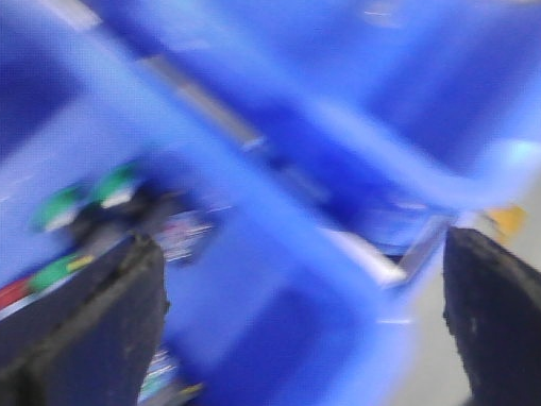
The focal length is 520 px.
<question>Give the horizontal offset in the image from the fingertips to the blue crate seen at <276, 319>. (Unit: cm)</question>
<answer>Left by 1.1 cm.</answer>
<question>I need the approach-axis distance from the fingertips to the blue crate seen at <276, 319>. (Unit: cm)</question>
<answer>Approx. 19.6 cm.</answer>
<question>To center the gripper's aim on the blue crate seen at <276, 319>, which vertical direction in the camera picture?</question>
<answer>Down.</answer>
